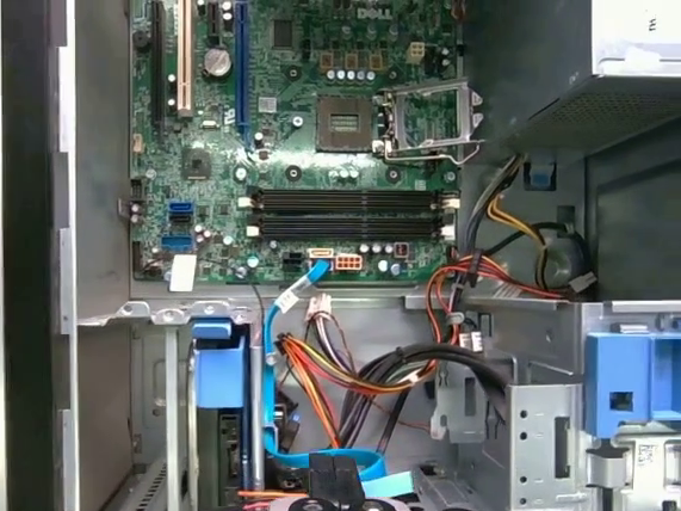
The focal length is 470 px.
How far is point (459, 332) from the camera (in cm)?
33.3
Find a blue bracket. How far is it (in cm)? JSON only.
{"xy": [631, 369], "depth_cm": 20.5}
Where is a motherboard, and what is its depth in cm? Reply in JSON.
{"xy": [301, 131], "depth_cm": 35.0}
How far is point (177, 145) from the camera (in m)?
0.34
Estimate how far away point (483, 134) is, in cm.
32.8
